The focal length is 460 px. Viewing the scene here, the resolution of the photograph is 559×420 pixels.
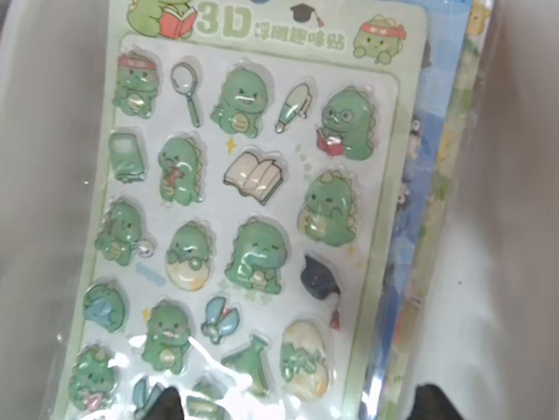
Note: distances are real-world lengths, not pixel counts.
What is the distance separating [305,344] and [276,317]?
10mm

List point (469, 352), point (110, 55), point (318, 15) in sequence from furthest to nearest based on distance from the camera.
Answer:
point (469, 352) → point (110, 55) → point (318, 15)

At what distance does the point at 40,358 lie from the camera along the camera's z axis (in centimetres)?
16.0

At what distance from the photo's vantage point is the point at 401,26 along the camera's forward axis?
0.111 meters

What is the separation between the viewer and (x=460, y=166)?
115mm

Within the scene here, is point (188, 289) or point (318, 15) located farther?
point (188, 289)

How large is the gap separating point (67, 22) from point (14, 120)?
0.031 meters

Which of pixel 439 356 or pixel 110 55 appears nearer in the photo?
pixel 110 55

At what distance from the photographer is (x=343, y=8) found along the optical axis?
0.115 meters

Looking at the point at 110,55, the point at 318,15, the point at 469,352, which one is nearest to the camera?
the point at 318,15

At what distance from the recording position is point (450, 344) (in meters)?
0.162

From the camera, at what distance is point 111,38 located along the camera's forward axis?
0.447 feet

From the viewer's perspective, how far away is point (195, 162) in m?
0.134

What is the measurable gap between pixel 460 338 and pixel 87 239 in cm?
12.9

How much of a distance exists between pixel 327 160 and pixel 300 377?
5.6 cm

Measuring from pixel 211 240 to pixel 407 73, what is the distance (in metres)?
0.070

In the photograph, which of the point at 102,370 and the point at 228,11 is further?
the point at 102,370

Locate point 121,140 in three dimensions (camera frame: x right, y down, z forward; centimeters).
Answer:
(-4.8, -2.0, 14.1)

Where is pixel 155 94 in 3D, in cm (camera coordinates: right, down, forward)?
(-3.6, -3.2, 13.5)

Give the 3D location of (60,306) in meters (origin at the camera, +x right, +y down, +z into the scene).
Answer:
(-0.072, 0.028, 0.161)

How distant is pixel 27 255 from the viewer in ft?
0.491

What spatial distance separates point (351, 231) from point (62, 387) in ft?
0.351

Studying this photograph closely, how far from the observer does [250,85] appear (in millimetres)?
125
